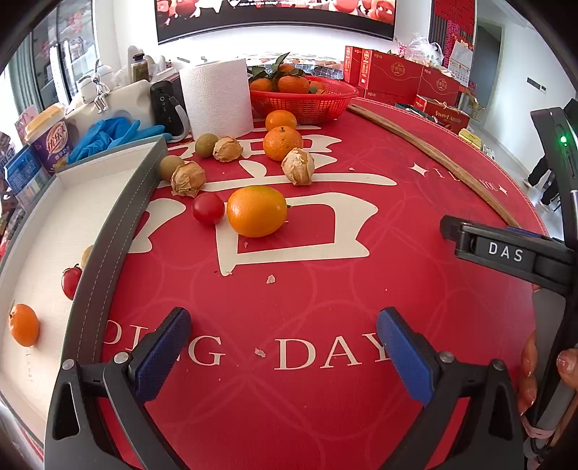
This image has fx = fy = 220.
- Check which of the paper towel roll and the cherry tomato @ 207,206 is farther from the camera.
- The paper towel roll is farther.
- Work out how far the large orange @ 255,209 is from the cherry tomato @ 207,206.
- The distance is about 4.0 cm.
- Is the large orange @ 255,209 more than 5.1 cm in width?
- no
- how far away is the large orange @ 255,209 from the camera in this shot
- Roughly 12.6 cm from the viewpoint.
